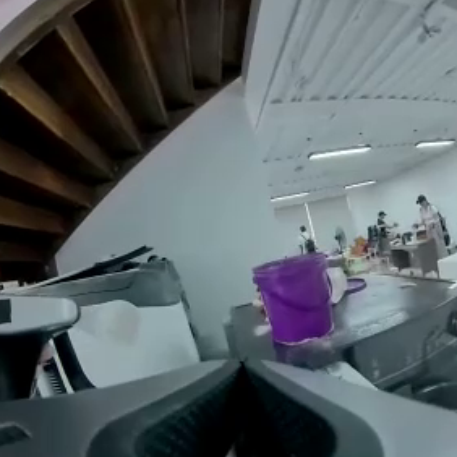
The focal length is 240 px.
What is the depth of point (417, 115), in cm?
318.0
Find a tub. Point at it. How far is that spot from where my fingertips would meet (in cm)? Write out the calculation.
Where the fingertips would meet: at (233, 355), depth ≈ 10.7 cm
Tub: at (297, 297), depth ≈ 46.6 cm
Ahead = object depth - fingertip depth = 46.6 - 10.7 = 35.9 cm
Right of the fingertips ≈ 10.2 cm
Down from the fingertips ≈ 5.8 cm
Distance = sqrt(ahead^2 + right^2 + down^2) = sqrt(35.9^2 + 10.2^2 + 5.8^2) = 37.8 cm
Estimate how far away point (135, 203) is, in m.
1.695
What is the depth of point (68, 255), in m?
1.589
